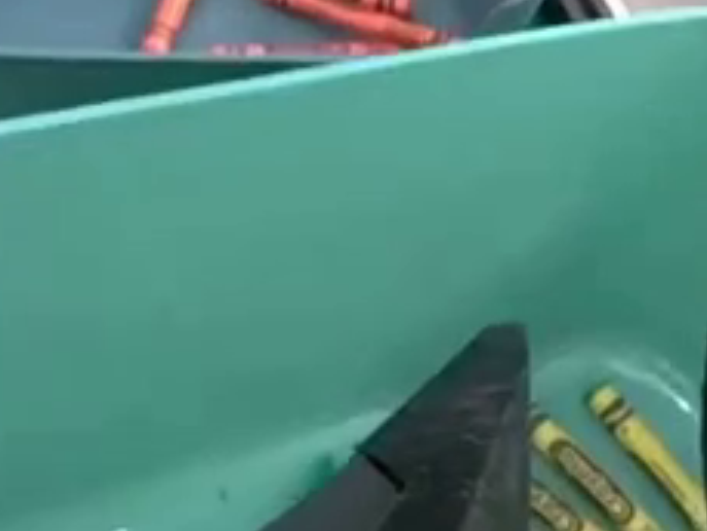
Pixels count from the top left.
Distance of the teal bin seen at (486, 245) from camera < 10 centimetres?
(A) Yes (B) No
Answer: (B)
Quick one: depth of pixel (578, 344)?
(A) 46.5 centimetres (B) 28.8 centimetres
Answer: (B)
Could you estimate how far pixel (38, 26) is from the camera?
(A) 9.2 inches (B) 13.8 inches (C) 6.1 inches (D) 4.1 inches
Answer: (B)
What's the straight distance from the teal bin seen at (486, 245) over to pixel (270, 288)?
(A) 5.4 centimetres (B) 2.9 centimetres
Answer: (A)
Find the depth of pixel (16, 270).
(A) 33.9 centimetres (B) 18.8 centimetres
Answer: (B)
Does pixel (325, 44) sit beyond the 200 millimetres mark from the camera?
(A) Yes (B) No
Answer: (A)
